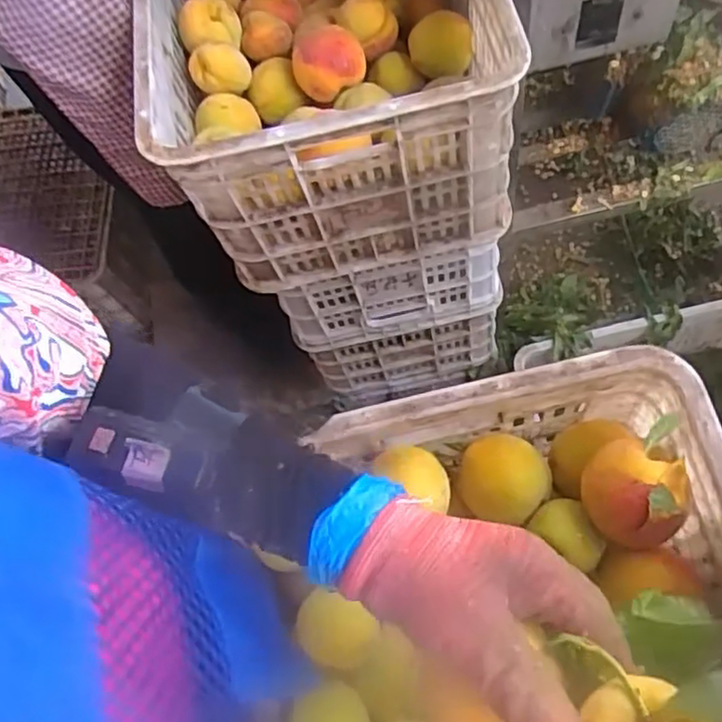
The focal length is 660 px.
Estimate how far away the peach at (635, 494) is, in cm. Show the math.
Edge pixels: (635, 439), (635, 550)
Real span ≈ 7.5 cm
Apparent span = 550 - 439 = 111 px
Depth = focal length × real span / apparent span = 660 × 7.5 / 111 = 44.6 cm
